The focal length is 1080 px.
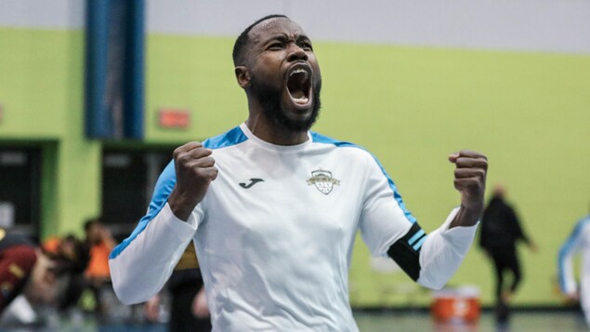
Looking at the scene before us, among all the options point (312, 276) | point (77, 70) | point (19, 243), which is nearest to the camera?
point (312, 276)

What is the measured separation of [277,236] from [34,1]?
15.5m

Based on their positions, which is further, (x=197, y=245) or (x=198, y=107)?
(x=198, y=107)

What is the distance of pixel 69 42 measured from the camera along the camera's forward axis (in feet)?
60.9

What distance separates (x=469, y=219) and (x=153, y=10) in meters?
15.9

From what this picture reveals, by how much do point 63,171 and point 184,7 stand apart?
361 cm

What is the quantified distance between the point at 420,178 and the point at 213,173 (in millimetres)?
16887

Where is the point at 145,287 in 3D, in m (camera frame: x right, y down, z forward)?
(-0.51, 0.42, 3.70)

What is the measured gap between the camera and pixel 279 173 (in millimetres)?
3945

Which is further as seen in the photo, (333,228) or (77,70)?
(77,70)

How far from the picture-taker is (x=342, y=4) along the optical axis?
798 inches

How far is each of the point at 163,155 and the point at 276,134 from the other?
1583 cm

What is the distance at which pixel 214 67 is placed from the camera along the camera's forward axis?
63.4ft

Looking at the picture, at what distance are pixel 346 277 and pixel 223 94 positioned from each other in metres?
15.5

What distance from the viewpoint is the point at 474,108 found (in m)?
20.8

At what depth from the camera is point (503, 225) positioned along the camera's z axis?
17641mm

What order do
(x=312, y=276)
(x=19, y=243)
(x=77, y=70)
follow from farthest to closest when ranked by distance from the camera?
(x=77, y=70)
(x=19, y=243)
(x=312, y=276)

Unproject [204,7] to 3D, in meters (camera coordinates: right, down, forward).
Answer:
(-1.62, -2.84, 19.44)

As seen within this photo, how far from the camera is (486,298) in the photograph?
2066 cm

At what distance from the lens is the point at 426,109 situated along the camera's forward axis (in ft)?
67.0

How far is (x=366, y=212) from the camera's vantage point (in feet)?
13.4

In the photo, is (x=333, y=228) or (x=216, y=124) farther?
(x=216, y=124)

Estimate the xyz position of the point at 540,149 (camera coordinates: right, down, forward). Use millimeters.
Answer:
(4750, -324, 20969)
